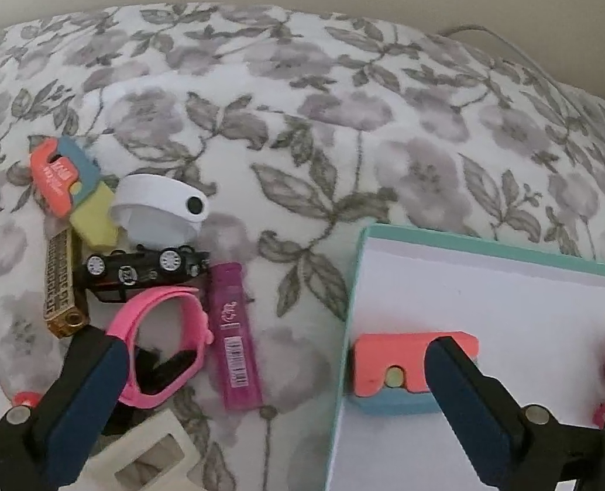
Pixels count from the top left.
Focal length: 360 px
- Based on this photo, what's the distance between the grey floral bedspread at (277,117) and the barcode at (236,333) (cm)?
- 15.3 cm.
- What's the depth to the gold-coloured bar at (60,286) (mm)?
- 153 mm.
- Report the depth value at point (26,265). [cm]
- 19.2 cm.
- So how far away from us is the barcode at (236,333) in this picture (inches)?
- 7.0 in.
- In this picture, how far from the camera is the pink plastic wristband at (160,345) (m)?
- 0.182 m.
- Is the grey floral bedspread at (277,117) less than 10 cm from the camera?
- No.
